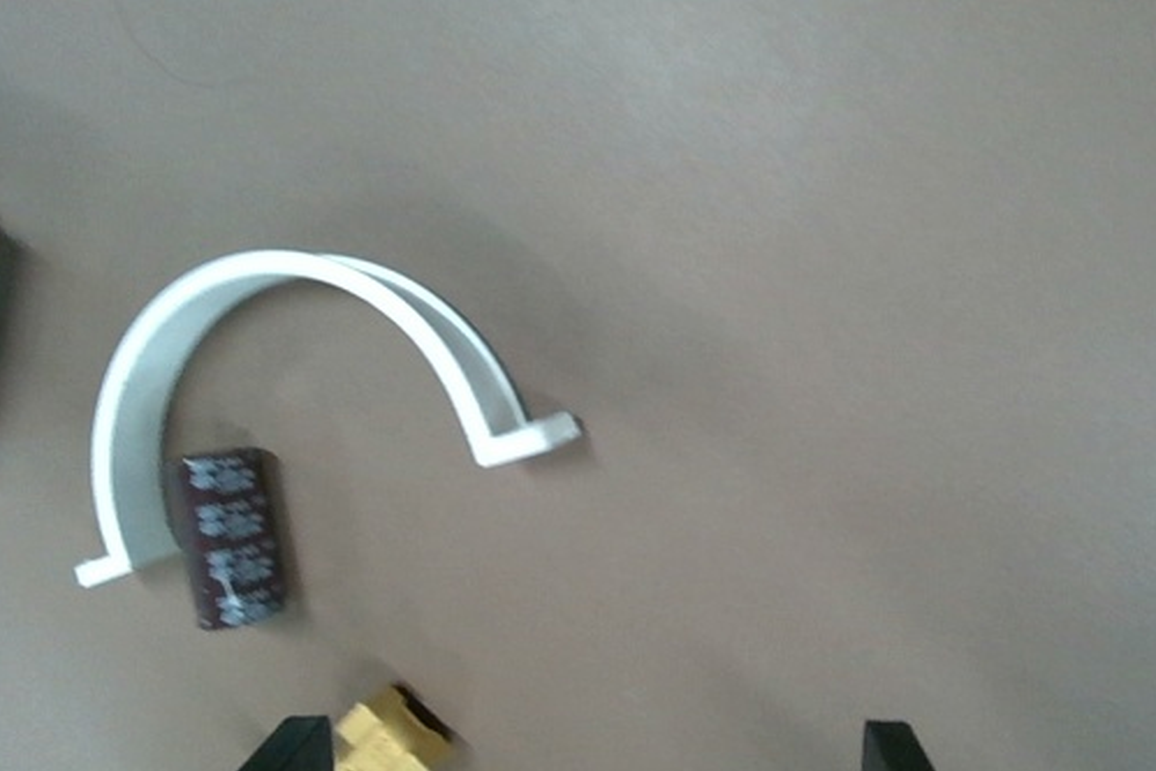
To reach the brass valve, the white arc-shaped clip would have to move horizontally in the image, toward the right.
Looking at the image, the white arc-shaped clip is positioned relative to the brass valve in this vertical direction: up.
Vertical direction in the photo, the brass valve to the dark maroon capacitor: up.
